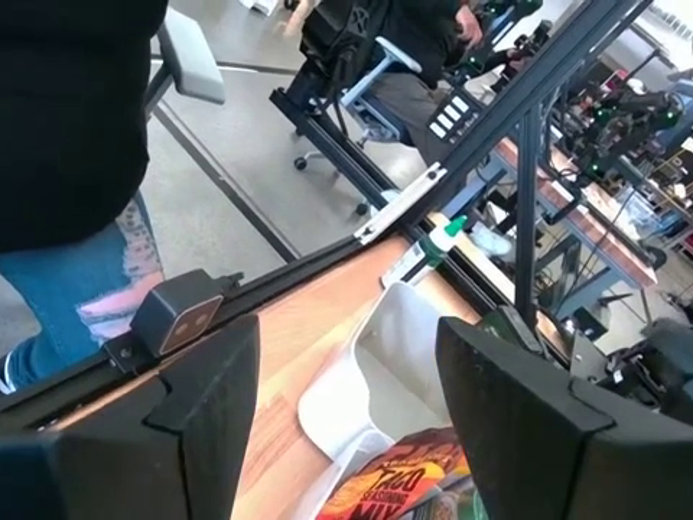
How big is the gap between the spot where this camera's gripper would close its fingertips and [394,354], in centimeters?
33.7

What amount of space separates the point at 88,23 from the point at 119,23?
34mm

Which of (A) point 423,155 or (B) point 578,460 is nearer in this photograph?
(B) point 578,460

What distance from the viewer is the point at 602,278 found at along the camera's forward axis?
179.4 cm

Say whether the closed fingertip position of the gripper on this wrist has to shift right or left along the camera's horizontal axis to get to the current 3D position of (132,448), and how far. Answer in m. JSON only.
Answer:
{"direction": "left", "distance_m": 0.024}

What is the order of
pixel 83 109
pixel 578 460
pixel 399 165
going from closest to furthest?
pixel 578 460 → pixel 83 109 → pixel 399 165

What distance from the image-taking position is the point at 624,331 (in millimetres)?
3604

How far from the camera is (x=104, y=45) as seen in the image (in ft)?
1.498

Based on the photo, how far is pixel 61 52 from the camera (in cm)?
42.8

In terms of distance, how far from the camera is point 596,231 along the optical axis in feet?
5.629

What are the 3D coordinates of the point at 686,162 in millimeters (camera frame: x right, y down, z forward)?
(3789, -1092, 5518)

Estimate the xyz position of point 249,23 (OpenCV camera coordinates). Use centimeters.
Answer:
(-77.7, -187.6, 364.7)

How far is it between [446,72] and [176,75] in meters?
1.739

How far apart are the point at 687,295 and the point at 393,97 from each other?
484.4 centimetres

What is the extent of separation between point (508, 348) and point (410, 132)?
2215 millimetres

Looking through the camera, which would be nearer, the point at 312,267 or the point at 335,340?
the point at 335,340

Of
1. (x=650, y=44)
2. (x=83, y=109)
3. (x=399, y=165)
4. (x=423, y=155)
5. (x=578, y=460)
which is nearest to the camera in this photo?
(x=578, y=460)

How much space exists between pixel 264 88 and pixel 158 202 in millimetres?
1606

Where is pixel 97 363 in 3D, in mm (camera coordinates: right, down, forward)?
(-154, 64, 277)

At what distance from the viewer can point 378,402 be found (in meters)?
0.409

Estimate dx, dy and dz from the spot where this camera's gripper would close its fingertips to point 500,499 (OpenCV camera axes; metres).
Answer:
(0.024, 0.023, -0.028)

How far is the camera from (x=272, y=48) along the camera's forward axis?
3562 millimetres

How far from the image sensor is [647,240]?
6.507 ft

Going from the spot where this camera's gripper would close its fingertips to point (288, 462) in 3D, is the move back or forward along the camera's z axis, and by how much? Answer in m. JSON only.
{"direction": "forward", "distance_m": 0.206}

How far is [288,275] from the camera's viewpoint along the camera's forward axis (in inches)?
18.13

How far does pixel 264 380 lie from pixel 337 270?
7.62 inches

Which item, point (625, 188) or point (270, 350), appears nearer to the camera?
point (270, 350)
